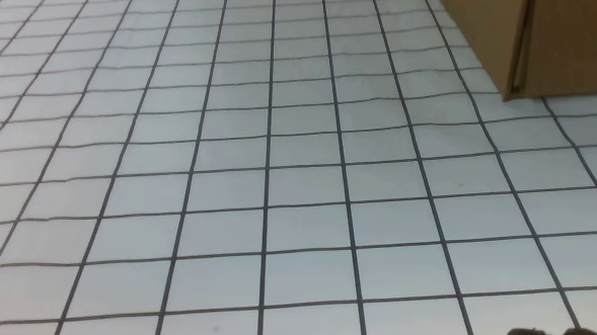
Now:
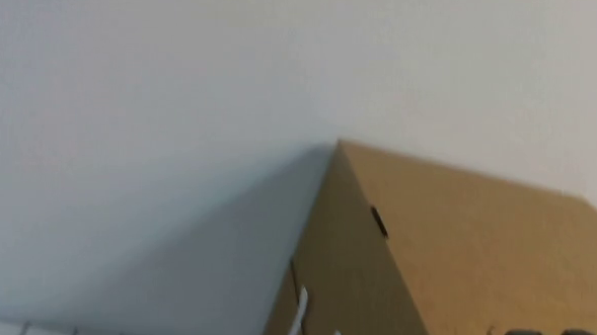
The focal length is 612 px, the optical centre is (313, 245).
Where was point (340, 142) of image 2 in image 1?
out of view
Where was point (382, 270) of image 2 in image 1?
out of view
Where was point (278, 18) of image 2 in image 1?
out of view
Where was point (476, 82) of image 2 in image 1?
out of view
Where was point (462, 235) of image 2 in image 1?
out of view
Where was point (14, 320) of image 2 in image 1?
out of view
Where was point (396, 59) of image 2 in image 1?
out of view
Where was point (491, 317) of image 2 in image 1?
out of view
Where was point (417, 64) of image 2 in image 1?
out of view
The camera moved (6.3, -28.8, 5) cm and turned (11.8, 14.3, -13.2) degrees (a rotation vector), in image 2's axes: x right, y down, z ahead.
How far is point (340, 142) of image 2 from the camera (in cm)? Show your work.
Match in image 1: out of view, so can't triangulate
Estimated depth ≈ 54.1 cm
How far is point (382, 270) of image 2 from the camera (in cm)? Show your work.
Match in image 1: out of view, so can't triangulate
Estimated depth ≈ 37.8 cm
